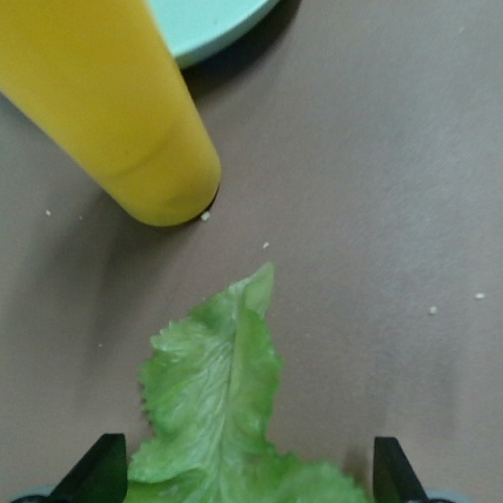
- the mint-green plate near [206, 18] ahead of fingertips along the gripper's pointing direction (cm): 7.0
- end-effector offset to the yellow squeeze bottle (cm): left: 3.6, up: 11.7, back: 4.3
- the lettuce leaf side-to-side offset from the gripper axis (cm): left: 1.1
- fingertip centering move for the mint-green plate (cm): left: 2.5, up: 17.8
